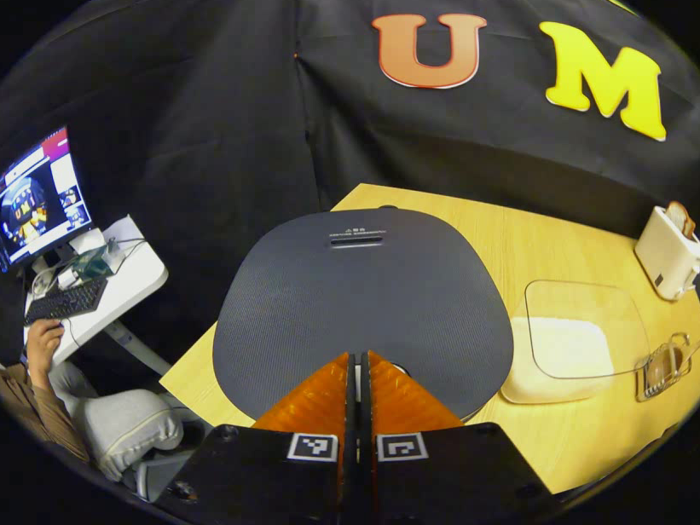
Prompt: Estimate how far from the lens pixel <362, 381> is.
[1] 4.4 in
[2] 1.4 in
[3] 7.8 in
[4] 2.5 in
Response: 1

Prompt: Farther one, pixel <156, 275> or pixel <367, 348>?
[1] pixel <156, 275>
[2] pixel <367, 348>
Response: 1

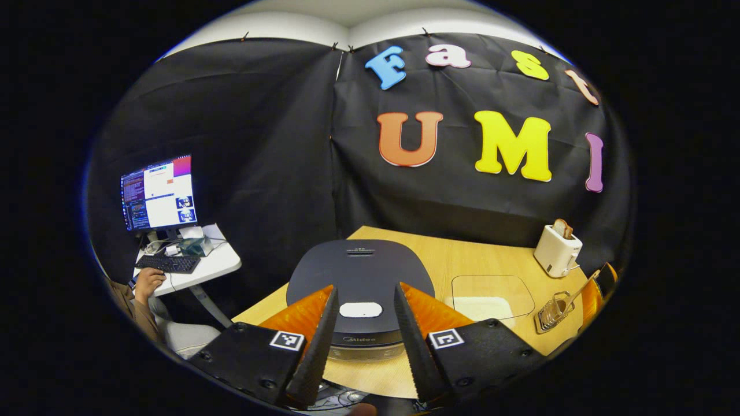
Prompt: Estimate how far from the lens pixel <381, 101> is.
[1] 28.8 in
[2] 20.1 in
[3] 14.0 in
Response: 1

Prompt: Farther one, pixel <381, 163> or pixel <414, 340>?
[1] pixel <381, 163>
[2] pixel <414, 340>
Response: 1

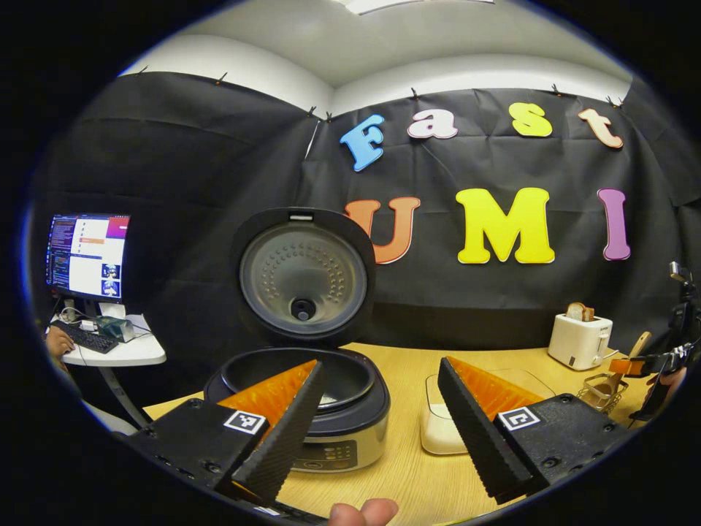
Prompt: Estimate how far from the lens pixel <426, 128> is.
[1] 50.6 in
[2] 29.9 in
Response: 2

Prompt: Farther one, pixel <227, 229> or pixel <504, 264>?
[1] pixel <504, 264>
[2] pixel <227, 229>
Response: 2

